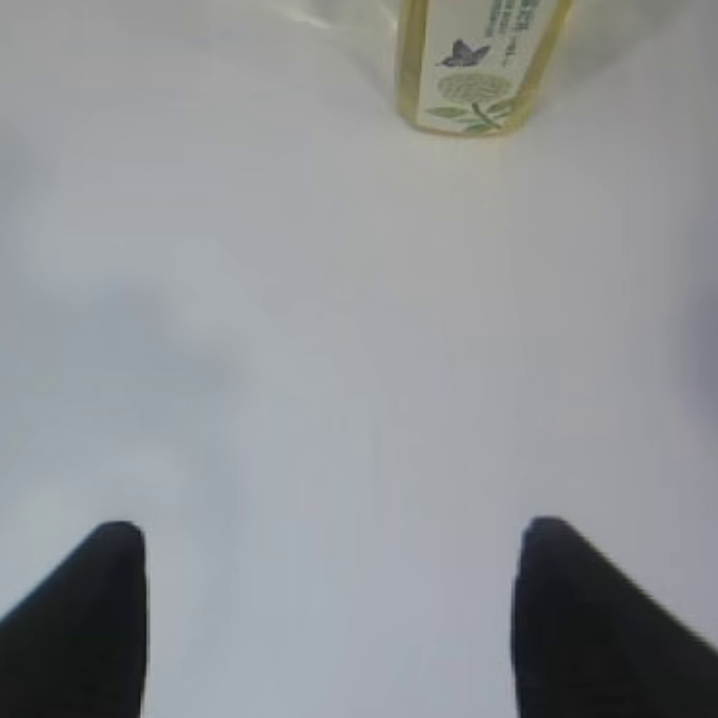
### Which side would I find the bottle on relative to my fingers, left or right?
right

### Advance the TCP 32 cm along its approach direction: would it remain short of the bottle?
No

